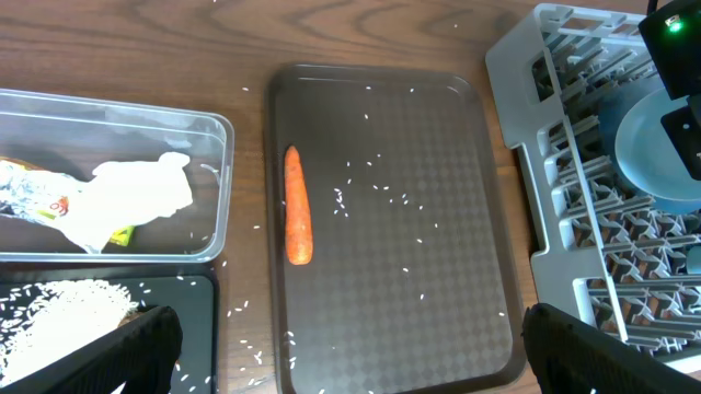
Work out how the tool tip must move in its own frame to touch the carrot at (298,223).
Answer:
Left by 2.3 in; down by 4.7 in; forward by 10.1 in.
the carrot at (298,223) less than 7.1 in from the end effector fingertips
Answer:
No.
